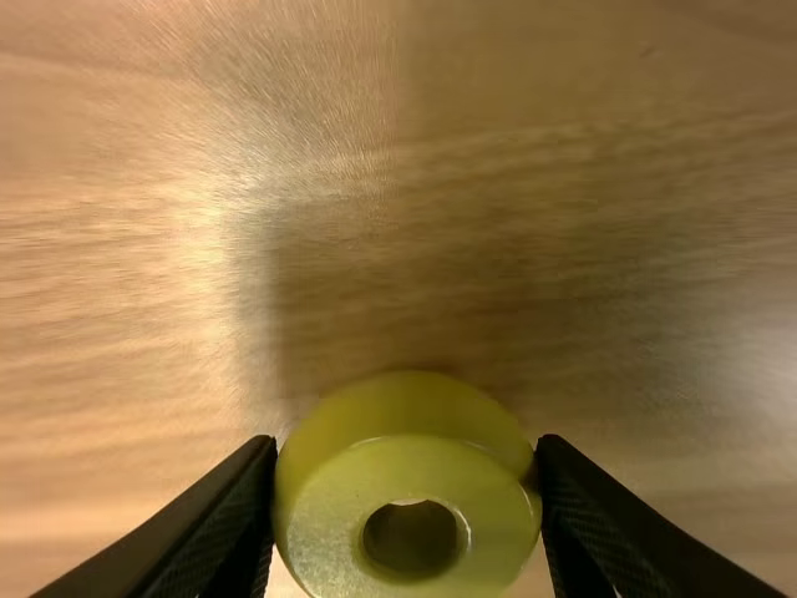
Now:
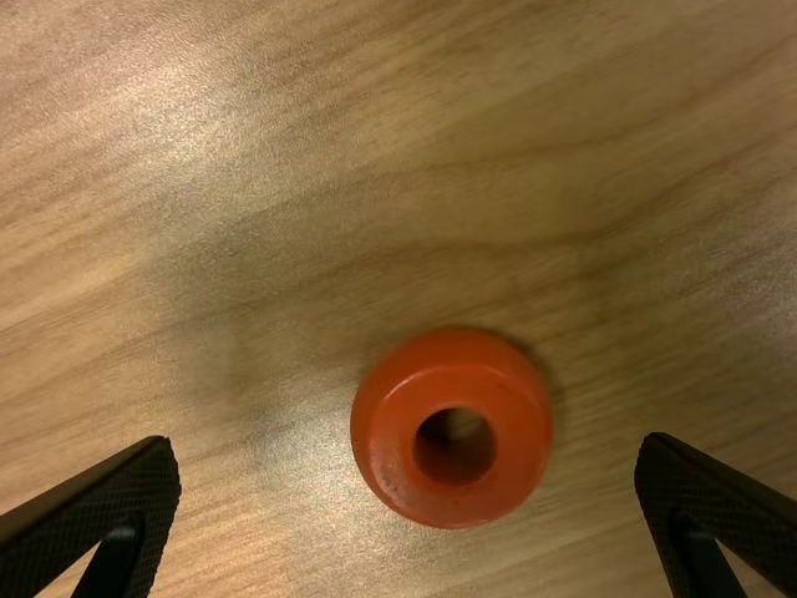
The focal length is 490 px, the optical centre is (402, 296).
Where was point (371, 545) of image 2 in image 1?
out of view
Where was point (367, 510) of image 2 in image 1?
out of view
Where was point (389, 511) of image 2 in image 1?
out of view
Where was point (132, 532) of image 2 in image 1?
on the gripper
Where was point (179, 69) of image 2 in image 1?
out of view
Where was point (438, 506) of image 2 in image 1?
out of view
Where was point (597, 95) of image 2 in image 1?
out of view
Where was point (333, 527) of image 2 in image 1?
out of view
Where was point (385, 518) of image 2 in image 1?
out of view
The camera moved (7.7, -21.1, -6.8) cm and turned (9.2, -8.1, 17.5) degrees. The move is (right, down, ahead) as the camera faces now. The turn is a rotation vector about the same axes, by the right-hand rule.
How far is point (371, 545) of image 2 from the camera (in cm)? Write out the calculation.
Match in image 1: out of view, so can't triangulate
Estimated depth ≈ 12.5 cm
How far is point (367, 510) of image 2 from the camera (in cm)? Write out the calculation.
Match in image 1: out of view, so can't triangulate
Estimated depth ≈ 12.3 cm
